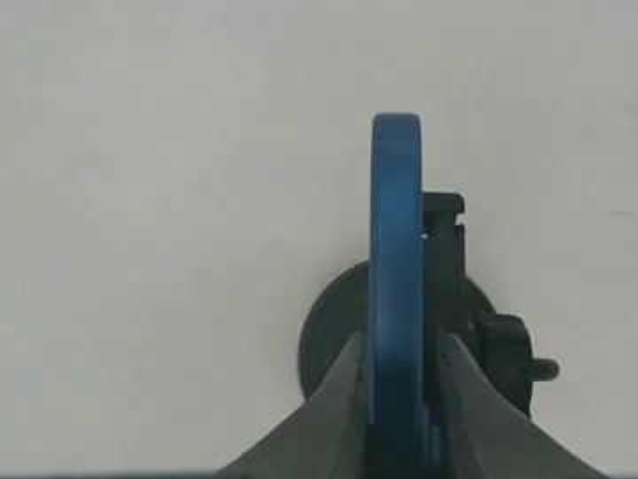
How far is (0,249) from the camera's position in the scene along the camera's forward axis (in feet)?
1.38

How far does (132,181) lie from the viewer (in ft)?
1.40

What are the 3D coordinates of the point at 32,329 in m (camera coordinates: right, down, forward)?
(-0.158, 0.050, 0.406)

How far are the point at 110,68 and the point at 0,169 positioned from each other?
88 mm

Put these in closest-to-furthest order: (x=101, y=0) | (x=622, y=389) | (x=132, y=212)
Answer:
(x=622, y=389) → (x=132, y=212) → (x=101, y=0)

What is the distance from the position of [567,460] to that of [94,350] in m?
0.36

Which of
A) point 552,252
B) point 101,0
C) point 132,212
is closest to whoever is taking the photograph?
point 552,252

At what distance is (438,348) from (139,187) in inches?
12.87

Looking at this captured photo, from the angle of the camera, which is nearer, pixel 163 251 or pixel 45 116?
pixel 163 251

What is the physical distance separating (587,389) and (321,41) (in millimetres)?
266

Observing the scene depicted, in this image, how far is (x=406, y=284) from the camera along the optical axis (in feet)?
0.36

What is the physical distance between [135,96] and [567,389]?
31.0 centimetres

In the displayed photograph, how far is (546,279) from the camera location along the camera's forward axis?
391 mm

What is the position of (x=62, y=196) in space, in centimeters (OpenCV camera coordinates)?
(-14.7, -2.5, 42.6)

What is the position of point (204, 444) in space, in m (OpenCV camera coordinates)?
(-0.061, 0.111, 0.382)

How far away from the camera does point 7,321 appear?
40.8 centimetres

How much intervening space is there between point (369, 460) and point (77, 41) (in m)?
0.42

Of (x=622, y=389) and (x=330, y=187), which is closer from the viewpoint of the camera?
(x=622, y=389)

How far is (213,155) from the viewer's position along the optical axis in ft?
1.40

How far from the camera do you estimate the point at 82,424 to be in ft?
1.28

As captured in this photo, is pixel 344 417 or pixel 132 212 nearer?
pixel 344 417

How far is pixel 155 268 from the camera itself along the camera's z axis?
1.347ft

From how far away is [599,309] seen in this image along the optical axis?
0.38 m
